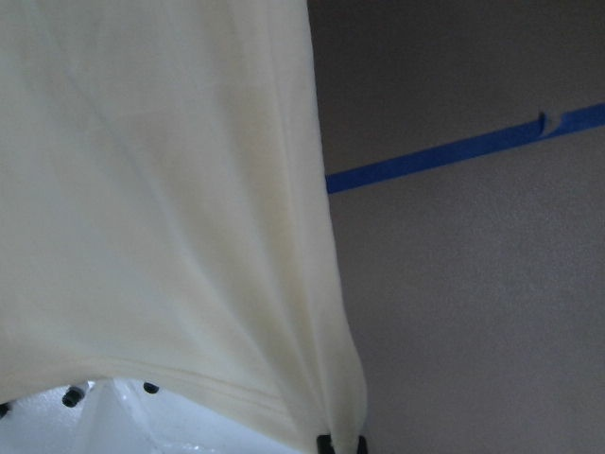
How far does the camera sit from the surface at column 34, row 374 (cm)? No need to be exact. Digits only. 29
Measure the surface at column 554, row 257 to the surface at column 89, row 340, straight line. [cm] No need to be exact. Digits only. 27
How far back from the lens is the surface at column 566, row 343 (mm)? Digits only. 254
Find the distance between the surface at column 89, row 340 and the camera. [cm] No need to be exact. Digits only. 27
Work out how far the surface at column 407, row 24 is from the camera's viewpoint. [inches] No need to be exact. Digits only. 8
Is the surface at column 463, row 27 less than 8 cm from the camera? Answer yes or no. No.
